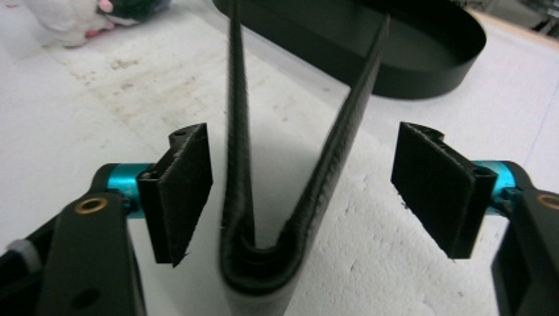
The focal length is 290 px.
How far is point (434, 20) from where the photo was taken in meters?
0.297

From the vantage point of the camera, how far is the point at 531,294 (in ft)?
0.186

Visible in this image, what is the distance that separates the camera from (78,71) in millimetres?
231

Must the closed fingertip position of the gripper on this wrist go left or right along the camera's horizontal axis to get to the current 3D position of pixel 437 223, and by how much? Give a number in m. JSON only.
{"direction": "right", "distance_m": 0.041}

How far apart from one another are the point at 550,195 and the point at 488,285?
10.3 centimetres

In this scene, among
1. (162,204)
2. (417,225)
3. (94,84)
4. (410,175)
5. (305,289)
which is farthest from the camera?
(94,84)

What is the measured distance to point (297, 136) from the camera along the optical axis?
0.662ft

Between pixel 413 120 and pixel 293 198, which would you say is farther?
pixel 413 120

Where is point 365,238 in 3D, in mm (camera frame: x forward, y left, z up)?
(158, -48, -45)

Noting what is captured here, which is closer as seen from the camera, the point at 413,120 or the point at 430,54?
the point at 413,120

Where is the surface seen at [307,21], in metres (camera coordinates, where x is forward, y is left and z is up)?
(0.301, -0.030, 0.143)

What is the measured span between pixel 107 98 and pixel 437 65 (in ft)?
0.931

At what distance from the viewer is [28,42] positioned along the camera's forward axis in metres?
0.251

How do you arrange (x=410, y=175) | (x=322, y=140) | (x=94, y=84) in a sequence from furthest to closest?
(x=94, y=84)
(x=322, y=140)
(x=410, y=175)

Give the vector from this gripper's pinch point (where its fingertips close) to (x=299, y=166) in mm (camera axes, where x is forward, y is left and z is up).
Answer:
(74, -5, 1)

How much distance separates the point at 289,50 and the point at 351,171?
136 mm

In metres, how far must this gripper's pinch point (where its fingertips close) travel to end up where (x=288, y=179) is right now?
0.067

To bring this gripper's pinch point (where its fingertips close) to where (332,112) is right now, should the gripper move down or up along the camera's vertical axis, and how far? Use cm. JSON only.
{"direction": "up", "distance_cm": 4.1}

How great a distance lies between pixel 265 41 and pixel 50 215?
0.216 meters

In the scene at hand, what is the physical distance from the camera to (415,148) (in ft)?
0.328

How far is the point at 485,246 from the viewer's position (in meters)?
0.159

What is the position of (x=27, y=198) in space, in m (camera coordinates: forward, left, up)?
(0.162, 0.143, -0.023)

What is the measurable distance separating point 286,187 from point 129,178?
0.107 metres

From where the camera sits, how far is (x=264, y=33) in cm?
27.1

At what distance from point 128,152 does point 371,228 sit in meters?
0.158

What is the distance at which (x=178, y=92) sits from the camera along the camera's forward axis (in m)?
0.222

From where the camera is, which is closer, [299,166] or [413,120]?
[299,166]
